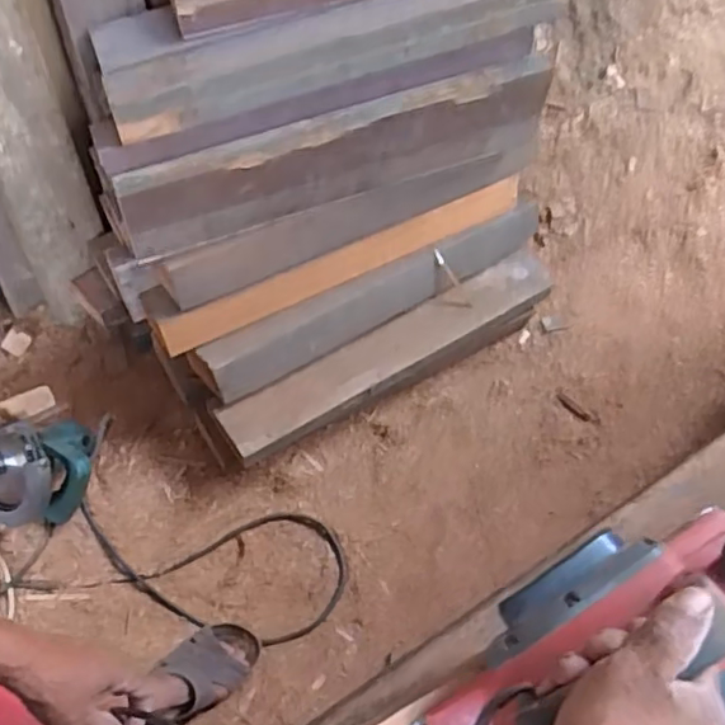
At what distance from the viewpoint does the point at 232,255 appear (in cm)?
120.2

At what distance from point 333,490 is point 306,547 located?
11.6cm

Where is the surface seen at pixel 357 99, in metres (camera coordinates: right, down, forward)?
(-0.018, -0.364, 1.175)

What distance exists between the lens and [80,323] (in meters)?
1.439

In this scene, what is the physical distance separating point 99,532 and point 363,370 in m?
0.541

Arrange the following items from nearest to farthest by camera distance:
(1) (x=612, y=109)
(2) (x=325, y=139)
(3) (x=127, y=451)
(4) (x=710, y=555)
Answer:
(4) (x=710, y=555), (2) (x=325, y=139), (3) (x=127, y=451), (1) (x=612, y=109)

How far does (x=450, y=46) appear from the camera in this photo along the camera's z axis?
1.189 m

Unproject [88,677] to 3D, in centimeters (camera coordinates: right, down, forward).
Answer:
(-21.3, 24.3, 52.4)

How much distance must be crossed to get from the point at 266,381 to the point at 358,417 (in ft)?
0.755

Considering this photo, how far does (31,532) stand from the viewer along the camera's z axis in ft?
3.950

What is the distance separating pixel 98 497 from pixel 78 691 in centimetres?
78.4

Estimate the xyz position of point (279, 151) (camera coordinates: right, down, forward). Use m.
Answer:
(-0.127, -0.285, 1.125)

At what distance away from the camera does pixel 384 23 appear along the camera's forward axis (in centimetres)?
117.6

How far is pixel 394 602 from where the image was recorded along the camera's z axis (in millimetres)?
1263

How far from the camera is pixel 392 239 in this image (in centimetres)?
132.4

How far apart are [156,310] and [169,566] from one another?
442mm

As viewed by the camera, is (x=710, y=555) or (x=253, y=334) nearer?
(x=710, y=555)

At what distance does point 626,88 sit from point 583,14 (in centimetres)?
24.1

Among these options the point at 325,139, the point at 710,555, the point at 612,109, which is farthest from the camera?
the point at 612,109

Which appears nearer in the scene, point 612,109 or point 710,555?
point 710,555

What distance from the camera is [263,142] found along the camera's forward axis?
1.129m

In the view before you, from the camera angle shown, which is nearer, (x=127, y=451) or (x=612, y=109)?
(x=127, y=451)

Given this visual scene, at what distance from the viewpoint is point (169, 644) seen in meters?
1.180
